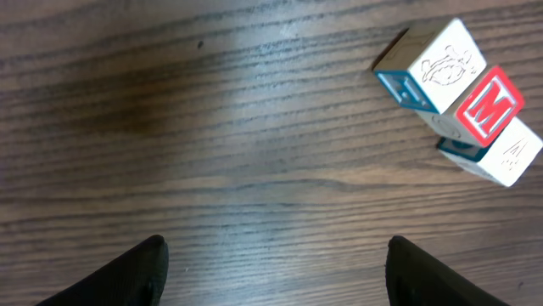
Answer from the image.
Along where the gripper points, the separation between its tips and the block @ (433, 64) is 2 in.
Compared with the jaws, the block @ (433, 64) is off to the right.
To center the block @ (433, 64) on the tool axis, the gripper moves 3 in right and 2 in up.
